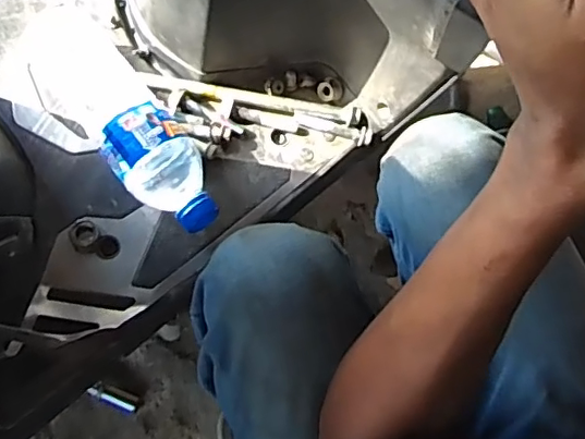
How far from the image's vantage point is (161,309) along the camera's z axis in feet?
1.675

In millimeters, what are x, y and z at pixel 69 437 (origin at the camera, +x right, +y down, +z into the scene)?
(-287, 278, 797)

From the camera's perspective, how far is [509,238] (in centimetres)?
27.4

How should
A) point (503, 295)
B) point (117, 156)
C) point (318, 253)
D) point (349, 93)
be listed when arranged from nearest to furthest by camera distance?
1. point (503, 295)
2. point (318, 253)
3. point (117, 156)
4. point (349, 93)

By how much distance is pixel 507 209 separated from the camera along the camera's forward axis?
0.897 ft

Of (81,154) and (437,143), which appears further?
(81,154)

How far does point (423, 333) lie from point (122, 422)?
594 millimetres

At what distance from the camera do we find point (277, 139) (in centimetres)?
56.8

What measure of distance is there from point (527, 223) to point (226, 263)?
242 millimetres

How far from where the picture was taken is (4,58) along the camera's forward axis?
1.776 feet

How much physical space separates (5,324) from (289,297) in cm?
21.0

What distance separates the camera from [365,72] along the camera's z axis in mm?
540

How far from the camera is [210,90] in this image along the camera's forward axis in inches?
22.01

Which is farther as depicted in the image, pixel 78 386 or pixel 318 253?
pixel 78 386

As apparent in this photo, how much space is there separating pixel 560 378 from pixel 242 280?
0.867 feet

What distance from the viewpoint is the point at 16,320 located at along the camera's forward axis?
46.0 centimetres

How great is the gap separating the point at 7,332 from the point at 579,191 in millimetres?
392

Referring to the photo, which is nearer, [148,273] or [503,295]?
[503,295]

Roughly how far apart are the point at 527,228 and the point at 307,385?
226 mm

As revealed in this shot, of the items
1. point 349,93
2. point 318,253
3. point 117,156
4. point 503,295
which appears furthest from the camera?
point 349,93

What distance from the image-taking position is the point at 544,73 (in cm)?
21.4

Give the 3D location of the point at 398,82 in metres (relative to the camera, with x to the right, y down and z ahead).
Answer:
(0.091, -0.118, 0.519)

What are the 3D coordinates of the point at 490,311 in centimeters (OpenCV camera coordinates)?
(9.7, 4.4, 30.4)
